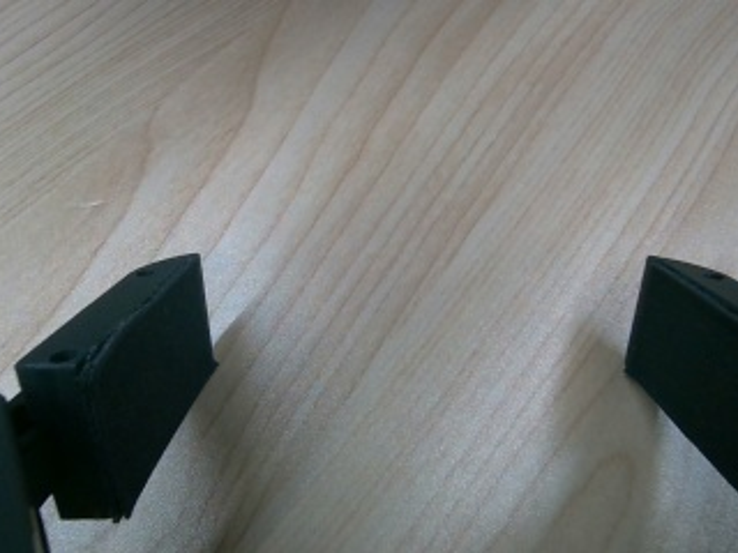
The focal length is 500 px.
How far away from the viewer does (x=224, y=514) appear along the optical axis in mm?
89

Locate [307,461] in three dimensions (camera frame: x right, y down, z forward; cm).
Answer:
(-1.1, 3.4, 9.2)

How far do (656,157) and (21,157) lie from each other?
0.155m

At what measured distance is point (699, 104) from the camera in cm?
12.8

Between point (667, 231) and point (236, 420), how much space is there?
0.102 m

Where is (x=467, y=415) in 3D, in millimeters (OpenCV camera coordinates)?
(19, 27, 95)

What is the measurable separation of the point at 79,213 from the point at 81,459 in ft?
0.240

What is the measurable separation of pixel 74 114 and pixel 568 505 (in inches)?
5.67

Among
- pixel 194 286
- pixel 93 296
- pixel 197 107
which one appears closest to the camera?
pixel 194 286

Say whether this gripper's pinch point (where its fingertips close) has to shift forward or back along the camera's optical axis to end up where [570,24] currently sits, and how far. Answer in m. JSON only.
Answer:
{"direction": "forward", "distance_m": 0.028}

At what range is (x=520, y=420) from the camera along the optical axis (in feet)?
0.310

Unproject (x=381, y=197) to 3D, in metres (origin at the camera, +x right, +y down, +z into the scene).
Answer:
(0.003, -0.018, 0.116)

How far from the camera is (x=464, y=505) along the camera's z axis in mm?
88

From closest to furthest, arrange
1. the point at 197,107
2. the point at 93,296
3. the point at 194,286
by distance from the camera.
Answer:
the point at 194,286 → the point at 93,296 → the point at 197,107

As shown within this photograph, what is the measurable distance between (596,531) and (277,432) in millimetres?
59

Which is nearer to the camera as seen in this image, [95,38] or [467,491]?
[467,491]

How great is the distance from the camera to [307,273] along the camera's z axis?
0.109 m

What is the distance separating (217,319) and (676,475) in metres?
0.093

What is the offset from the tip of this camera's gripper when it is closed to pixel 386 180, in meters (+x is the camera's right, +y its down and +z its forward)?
(-0.008, -0.030, 0.005)

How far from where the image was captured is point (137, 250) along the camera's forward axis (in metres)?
0.112

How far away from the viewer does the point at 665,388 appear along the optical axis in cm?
8.0

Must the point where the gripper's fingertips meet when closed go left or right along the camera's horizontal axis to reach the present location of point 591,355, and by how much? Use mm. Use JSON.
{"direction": "right", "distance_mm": 33}

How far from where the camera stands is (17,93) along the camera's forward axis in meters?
0.132

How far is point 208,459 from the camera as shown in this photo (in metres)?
0.093

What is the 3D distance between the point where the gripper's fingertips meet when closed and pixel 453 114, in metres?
0.052

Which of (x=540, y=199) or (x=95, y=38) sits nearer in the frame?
(x=540, y=199)

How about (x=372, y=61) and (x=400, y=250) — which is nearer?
(x=400, y=250)
